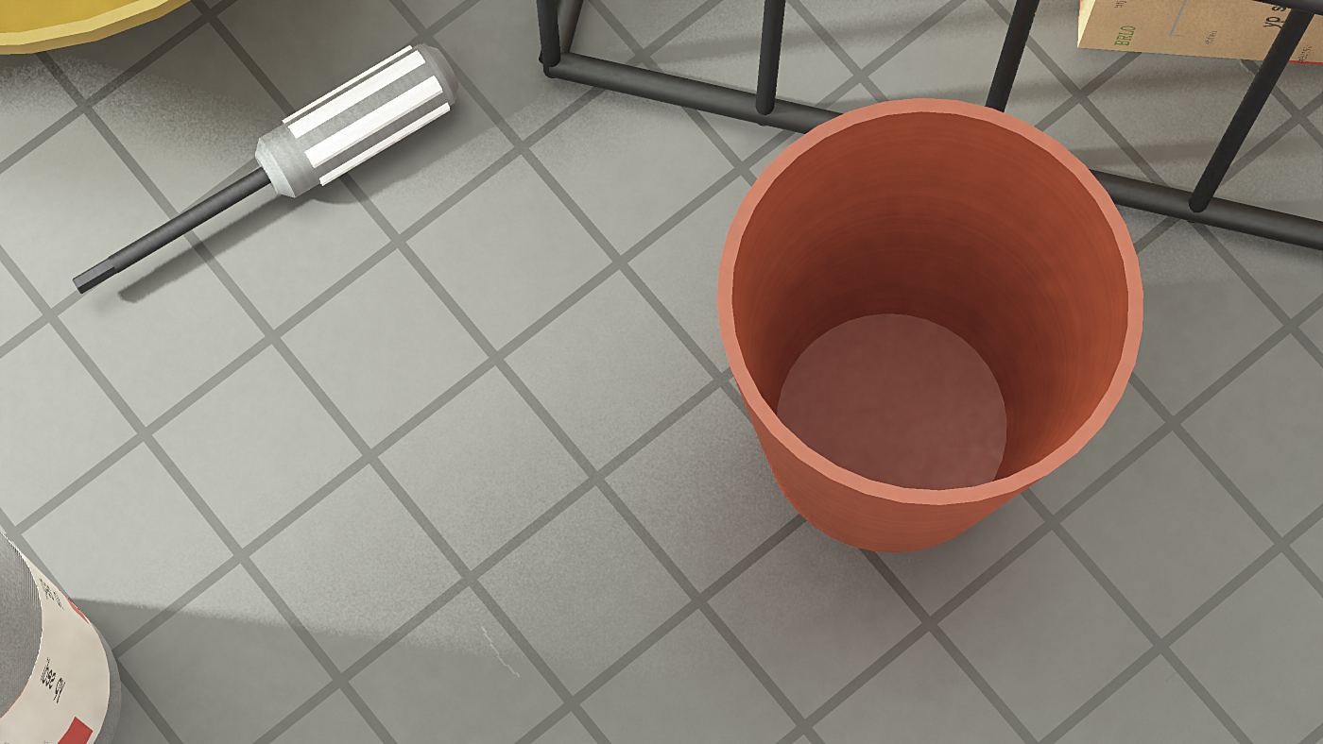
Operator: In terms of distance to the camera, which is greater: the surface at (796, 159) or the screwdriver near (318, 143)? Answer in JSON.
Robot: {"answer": "screwdriver near (318, 143)"}
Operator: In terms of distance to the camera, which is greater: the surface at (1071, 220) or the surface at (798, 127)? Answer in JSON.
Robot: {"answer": "surface at (798, 127)"}
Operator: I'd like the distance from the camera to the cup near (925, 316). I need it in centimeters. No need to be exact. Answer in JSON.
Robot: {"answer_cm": 68}
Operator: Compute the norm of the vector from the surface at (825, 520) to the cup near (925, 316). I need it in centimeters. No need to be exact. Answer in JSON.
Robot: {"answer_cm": 6}
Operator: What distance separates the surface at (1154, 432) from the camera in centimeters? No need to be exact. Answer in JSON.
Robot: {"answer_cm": 68}
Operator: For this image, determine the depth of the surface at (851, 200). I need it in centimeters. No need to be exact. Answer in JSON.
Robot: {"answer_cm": 62}
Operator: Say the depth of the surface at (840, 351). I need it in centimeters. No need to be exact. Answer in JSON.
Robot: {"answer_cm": 68}
